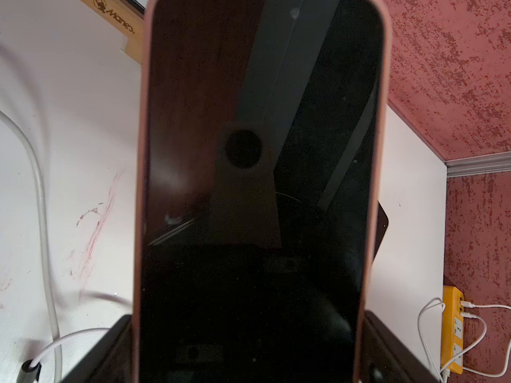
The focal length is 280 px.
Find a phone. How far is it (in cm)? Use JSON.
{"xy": [267, 65], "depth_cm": 8.1}
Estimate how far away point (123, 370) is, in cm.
8.3
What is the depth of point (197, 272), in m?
0.087
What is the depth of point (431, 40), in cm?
47.9
